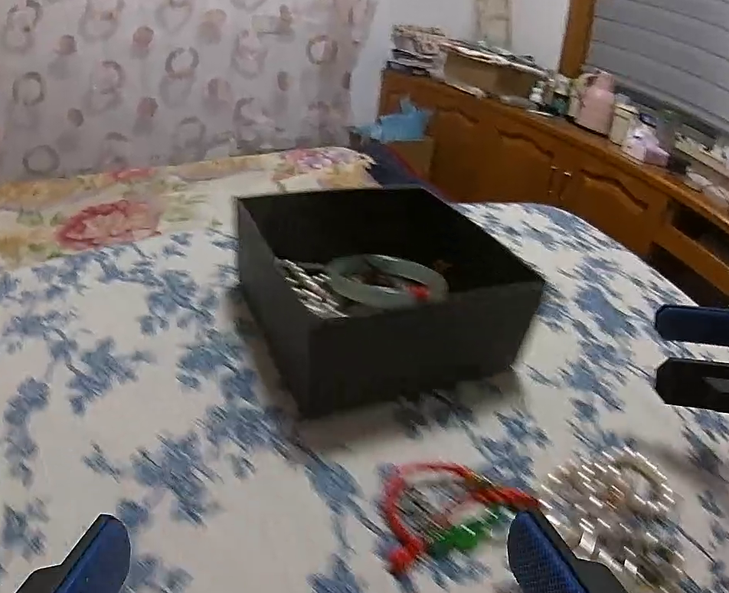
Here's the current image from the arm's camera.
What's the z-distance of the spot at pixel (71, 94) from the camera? Around 151.9 centimetres
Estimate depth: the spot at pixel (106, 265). Around 29.2 centimetres
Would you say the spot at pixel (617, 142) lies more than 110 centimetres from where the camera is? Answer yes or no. Yes
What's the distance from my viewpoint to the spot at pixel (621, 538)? Around 16.2 centimetres
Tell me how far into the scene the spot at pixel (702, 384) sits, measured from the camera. Around 14.3 centimetres
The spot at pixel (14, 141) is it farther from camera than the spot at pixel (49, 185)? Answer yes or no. Yes
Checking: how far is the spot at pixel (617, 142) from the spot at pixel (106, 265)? Around 169.9 centimetres
